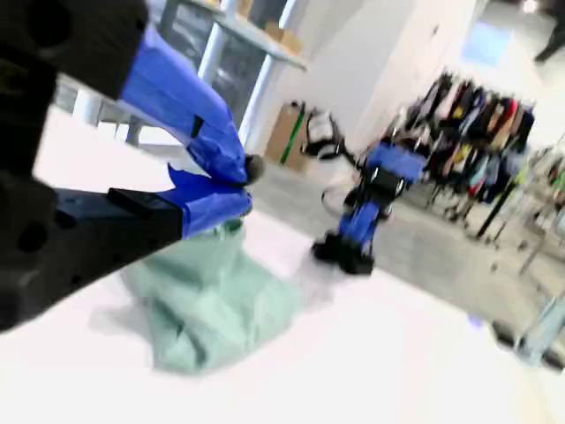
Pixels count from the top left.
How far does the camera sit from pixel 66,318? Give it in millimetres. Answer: 225 millimetres
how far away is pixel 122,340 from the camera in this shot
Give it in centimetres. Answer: 22.1 centimetres
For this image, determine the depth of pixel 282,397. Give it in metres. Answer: 0.212 metres
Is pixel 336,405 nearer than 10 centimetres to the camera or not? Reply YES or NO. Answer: NO
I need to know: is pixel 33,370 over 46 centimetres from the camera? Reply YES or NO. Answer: NO
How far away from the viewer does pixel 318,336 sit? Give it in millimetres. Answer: 258 millimetres
